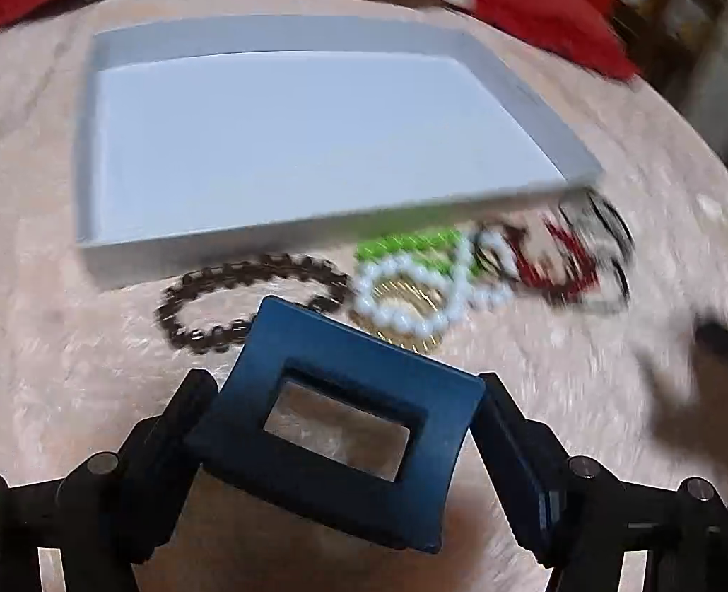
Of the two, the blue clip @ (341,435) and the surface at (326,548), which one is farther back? blue clip @ (341,435)
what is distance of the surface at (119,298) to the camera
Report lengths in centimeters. 17.3
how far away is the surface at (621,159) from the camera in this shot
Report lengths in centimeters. 37.1
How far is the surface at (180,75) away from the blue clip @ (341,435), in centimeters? 26.5
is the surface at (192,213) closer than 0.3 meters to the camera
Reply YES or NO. YES
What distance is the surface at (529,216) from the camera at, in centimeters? 27.2
